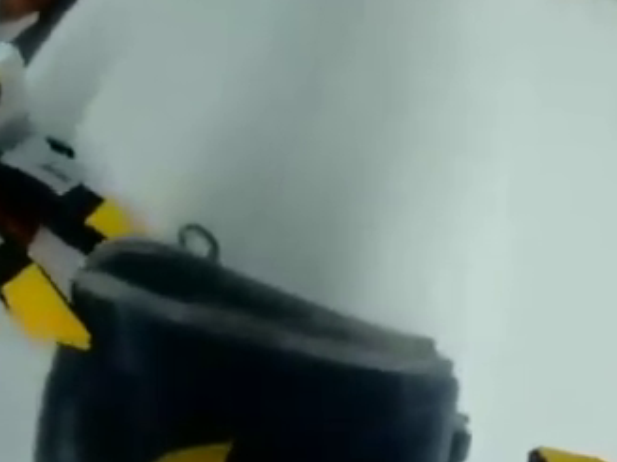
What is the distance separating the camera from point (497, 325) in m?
0.190

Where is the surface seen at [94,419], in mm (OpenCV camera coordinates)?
(-100, 80, 147)

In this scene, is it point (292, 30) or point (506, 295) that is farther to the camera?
point (292, 30)

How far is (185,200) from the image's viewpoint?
229 millimetres

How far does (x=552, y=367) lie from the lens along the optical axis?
17.9cm

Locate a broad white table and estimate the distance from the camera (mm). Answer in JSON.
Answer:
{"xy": [540, 158], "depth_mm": 221}

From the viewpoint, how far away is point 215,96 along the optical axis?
253 millimetres

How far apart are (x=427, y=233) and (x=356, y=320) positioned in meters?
0.062

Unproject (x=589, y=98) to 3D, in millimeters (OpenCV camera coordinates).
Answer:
(207, -109, 237)

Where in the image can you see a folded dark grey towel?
(258, 459)

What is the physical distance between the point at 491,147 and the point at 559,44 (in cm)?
14.2

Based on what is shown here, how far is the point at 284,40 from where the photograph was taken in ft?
0.876

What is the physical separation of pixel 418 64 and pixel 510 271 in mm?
152

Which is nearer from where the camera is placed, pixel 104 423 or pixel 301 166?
pixel 104 423

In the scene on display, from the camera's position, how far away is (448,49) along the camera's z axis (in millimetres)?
255

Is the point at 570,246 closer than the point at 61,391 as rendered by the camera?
No

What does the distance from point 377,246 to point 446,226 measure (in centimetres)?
4.1

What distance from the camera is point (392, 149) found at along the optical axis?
0.229 metres

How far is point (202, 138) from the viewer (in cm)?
24.3
